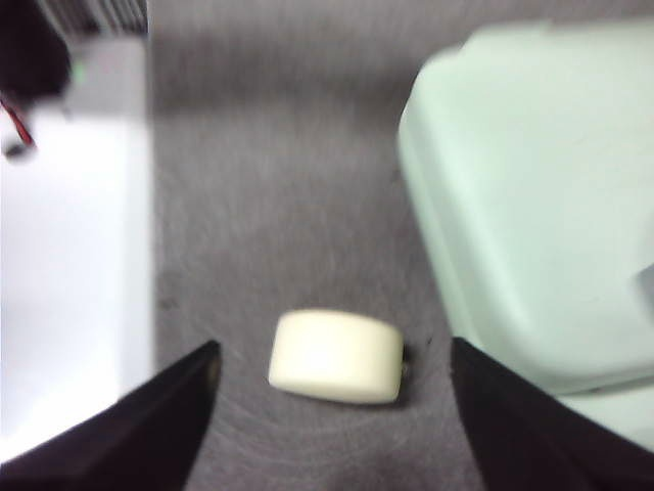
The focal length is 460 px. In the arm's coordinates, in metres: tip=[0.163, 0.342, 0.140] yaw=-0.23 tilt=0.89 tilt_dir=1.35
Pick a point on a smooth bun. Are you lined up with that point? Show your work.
Smooth bun: at (336, 357)
Spot straight below the gripper: (334, 424)
Error right in the image: about 0.000 m
Error up in the image: about 0.022 m
Image right, in the arm's axes = (cos(yaw), sin(yaw)) = (cos(-0.23), sin(-0.23)) = (0.974, -0.228)
Image up, in the arm's axes = (-sin(yaw), cos(yaw)) = (0.228, 0.974)
Move = error right * image right + error up * image up = 0.000 * (0.974, -0.228) + 0.022 * (0.228, 0.974) = (0.005, 0.021) m
New position = tip + move = (0.163, 0.342) + (0.005, 0.021) = (0.168, 0.363) m
Distance to move = sqrt(0.005^2 + 0.021^2) = 0.022 m
Lined up (within 0.02 m)? 0.022 >= 0.02, so no
